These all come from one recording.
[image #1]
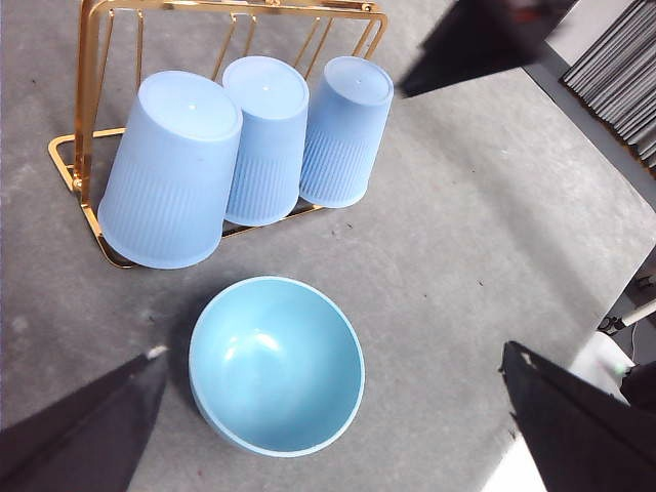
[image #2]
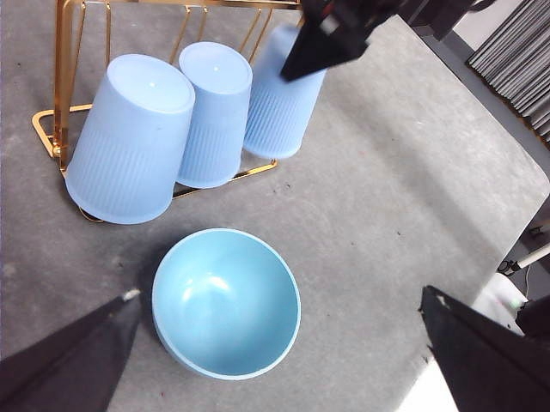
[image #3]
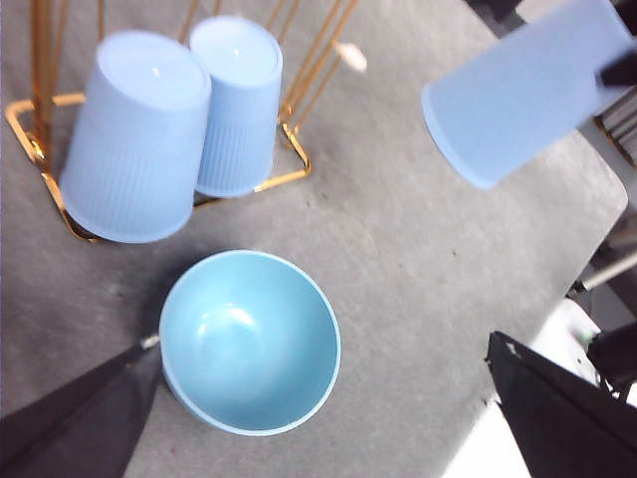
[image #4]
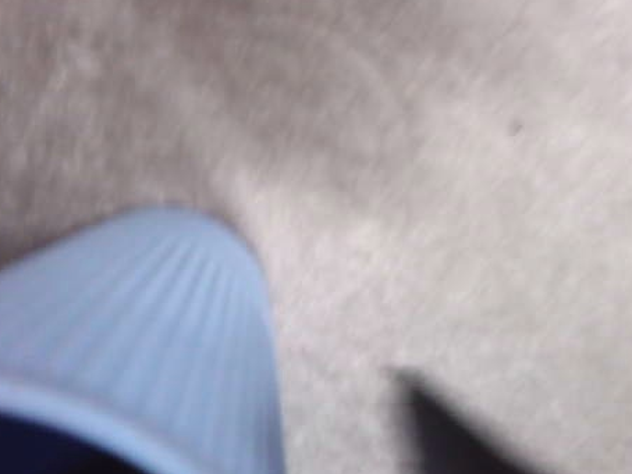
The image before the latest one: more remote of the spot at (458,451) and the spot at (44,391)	spot at (458,451)
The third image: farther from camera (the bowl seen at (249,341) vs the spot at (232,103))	bowl seen at (249,341)
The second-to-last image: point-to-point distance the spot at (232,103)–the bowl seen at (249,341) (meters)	0.169
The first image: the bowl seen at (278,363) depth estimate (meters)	0.353
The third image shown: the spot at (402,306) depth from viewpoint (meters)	0.435
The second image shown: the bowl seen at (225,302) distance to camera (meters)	0.350
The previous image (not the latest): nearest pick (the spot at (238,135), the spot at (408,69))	spot at (238,135)
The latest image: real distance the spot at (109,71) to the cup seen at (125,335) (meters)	0.072
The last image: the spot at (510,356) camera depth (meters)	0.183
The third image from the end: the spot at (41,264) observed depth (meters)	0.310
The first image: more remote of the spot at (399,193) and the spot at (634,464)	spot at (399,193)
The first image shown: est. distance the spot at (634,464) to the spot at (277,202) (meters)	0.310
